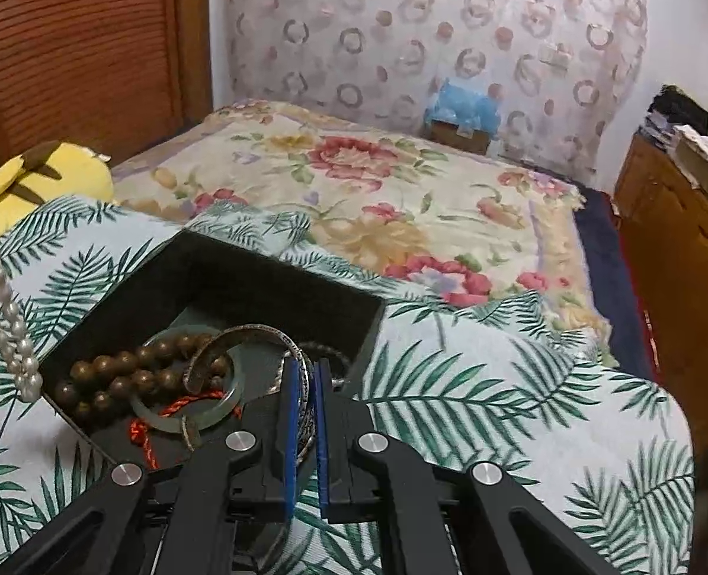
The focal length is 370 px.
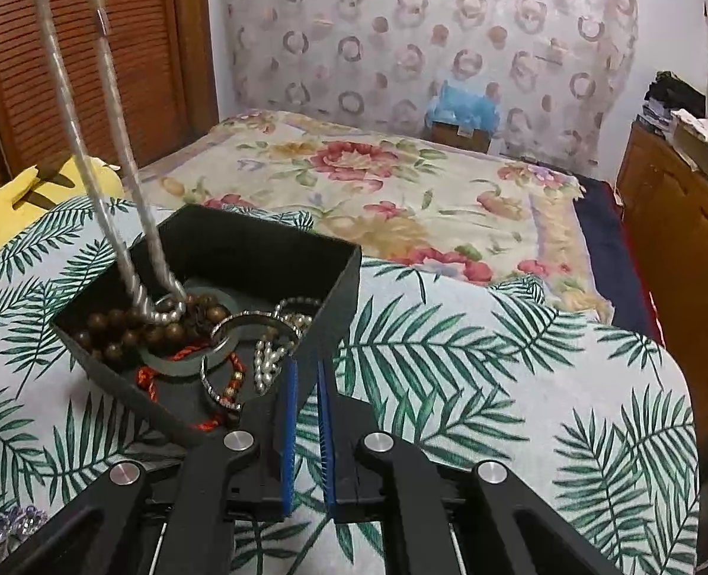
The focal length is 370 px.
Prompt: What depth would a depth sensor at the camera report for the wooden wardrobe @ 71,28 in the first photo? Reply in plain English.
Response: The wooden wardrobe @ 71,28 in the first photo has a depth from the camera of 53.7 centimeters.

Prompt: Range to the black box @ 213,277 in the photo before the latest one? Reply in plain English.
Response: The black box @ 213,277 in the photo before the latest one has a depth from the camera of 20.5 centimeters.

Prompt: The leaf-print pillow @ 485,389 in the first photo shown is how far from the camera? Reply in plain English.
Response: The range from the camera to the leaf-print pillow @ 485,389 in the first photo shown is 20.6 centimeters.

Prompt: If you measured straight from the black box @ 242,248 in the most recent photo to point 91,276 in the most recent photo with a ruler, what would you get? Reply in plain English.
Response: The Euclidean distance from the black box @ 242,248 in the most recent photo to point 91,276 in the most recent photo measures 15.1 centimeters.

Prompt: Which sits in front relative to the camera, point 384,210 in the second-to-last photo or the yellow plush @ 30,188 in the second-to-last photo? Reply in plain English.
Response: Looking at point 384,210 in the second-to-last photo and the yellow plush @ 30,188 in the second-to-last photo, what sits nearer the lens is the yellow plush @ 30,188 in the second-to-last photo.

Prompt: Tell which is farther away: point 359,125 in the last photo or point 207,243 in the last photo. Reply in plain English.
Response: Of point 359,125 in the last photo and point 207,243 in the last photo, the one farther from the camera is point 359,125 in the last photo.

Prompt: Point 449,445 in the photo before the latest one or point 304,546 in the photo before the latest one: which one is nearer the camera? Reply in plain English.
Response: In the depth comparison of point 449,445 in the photo before the latest one and point 304,546 in the photo before the latest one, the closer one is point 304,546 in the photo before the latest one.

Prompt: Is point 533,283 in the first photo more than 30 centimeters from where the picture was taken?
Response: yes

